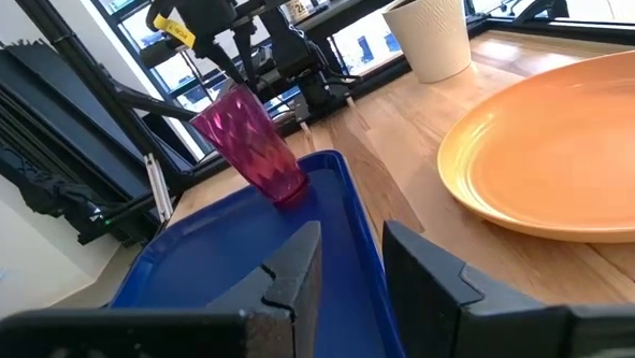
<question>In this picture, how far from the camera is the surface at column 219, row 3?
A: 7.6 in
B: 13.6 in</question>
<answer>B</answer>
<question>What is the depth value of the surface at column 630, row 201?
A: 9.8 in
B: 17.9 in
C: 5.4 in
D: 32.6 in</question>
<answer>A</answer>
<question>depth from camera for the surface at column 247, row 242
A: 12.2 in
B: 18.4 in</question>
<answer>B</answer>
